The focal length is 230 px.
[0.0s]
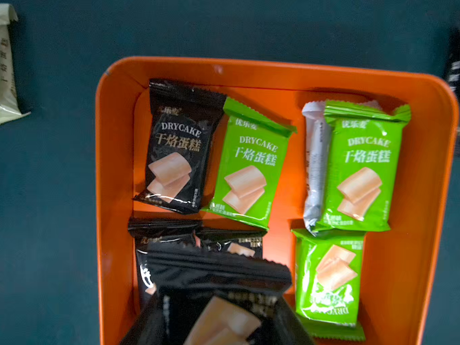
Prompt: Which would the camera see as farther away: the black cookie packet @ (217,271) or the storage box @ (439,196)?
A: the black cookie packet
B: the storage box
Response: B

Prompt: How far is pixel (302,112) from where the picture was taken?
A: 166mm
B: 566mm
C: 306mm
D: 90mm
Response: A

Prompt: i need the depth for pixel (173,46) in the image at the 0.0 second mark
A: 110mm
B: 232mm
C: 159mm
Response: C

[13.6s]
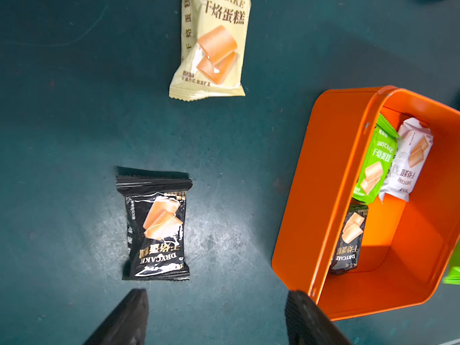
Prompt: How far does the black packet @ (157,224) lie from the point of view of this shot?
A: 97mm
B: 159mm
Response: B

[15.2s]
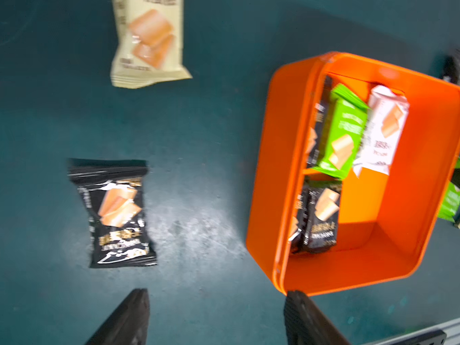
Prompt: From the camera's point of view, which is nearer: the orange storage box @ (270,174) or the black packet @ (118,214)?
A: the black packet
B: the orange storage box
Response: A

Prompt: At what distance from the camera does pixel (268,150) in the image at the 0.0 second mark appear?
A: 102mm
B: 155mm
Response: B

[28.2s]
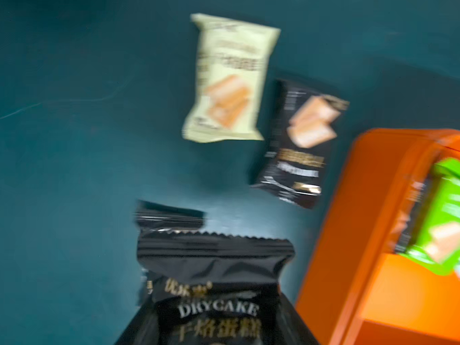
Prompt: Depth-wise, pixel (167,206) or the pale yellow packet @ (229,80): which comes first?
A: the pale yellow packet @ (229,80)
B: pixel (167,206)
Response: A

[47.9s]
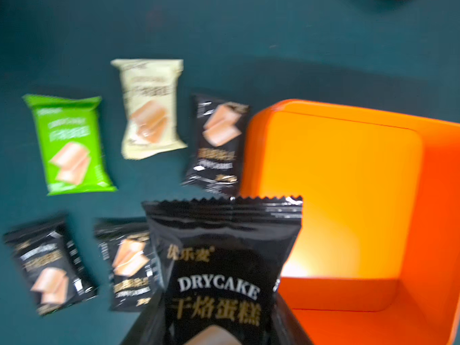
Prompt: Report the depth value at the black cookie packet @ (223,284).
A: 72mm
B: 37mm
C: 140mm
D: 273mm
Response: A

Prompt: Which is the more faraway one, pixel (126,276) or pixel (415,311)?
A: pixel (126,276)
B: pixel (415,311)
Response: B

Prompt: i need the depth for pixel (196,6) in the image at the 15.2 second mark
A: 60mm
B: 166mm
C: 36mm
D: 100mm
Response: B

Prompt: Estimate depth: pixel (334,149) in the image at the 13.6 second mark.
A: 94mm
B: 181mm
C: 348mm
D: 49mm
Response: B

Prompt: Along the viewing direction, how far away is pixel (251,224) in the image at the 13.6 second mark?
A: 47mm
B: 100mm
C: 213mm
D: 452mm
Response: C

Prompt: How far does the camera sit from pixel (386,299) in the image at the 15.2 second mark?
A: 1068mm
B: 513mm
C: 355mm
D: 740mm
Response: C

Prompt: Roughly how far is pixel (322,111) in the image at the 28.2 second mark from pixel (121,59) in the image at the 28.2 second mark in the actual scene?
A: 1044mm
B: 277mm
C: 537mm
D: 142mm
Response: D

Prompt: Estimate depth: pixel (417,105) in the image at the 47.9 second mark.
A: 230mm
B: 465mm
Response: A

